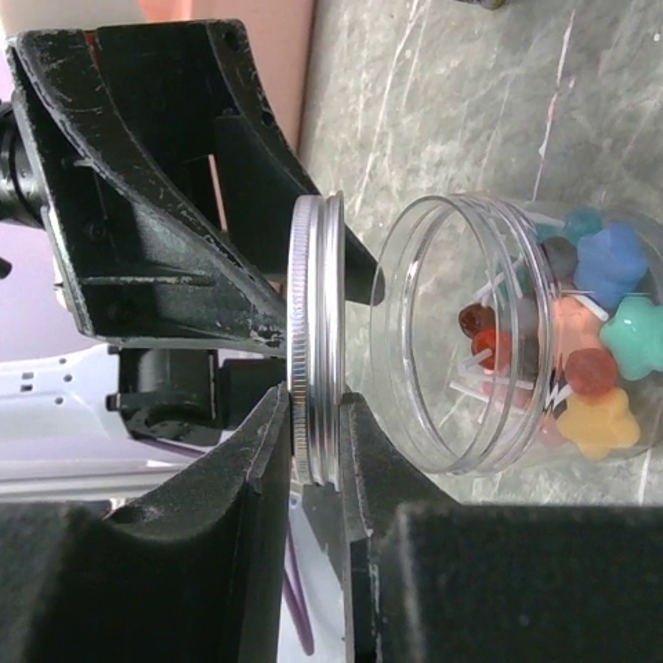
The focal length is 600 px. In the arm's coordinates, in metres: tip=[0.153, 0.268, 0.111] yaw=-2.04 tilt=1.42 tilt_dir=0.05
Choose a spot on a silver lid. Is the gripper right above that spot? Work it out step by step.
Silver lid: pixel (315, 300)
Where the gripper would land: (562, 406)
Offset right in the picture ≈ 0.016 m, after correcting for the viewing angle (in raw pixels, the point is left of the landing spot)
Offset up in the picture ≈ 0.022 m
Picture right, in the arm's axes = (cos(yaw), sin(yaw)) = (cos(-2.04), sin(-2.04)) = (-0.452, -0.892)
Picture up, in the arm's axes = (-sin(yaw), cos(yaw)) = (0.892, -0.452)
Move = offset right · picture right + offset up · picture up = 0.016 · (-0.452, -0.892) + 0.022 · (0.892, -0.452) = (0.012, -0.024) m
Goal = tip + move = (0.153, 0.268) + (0.012, -0.024) = (0.165, 0.244) m
Distance to move = √(0.012² + (-0.024)²) = 0.027 m
Lined up (within 0.02 m)? 0.027 ≥ 0.02, so no
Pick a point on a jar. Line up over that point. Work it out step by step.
Jar: pixel (531, 303)
Where the gripper would land: (562, 406)
Offset right in the picture ≈ 0.010 m, after correcting for the viewing angle (in raw pixels, the point is left of the landing spot)
Offset up in the picture ≈ 0.027 m
Picture right, in the arm's axes = (cos(yaw), sin(yaw)) = (cos(-2.04), sin(-2.04)) = (-0.452, -0.892)
Picture up, in the arm's axes = (-sin(yaw), cos(yaw)) = (0.892, -0.452)
Move = offset right · picture right + offset up · picture up = 0.010 · (-0.452, -0.892) + 0.027 · (0.892, -0.452) = (0.020, -0.021) m
Goal = tip + move = (0.153, 0.268) + (0.020, -0.021) = (0.173, 0.247) m
Distance to move = √(0.020² + (-0.021)²) = 0.029 m
Lined up before the move (within 0.02 m)? 0.029 ≥ 0.02, so no
